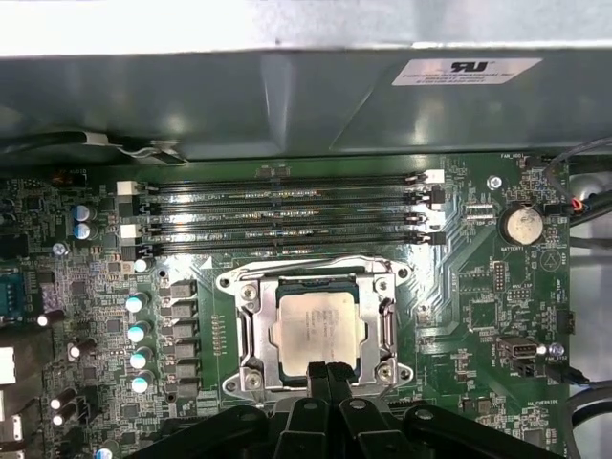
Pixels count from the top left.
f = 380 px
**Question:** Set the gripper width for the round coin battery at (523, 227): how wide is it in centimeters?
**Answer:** 2.4 centimeters

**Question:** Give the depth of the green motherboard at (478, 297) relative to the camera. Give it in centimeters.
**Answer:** 20.7 centimeters

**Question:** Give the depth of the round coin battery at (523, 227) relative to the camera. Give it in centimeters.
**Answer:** 20.0 centimeters

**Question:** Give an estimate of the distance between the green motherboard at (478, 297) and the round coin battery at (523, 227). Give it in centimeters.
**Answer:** 4.5 centimeters

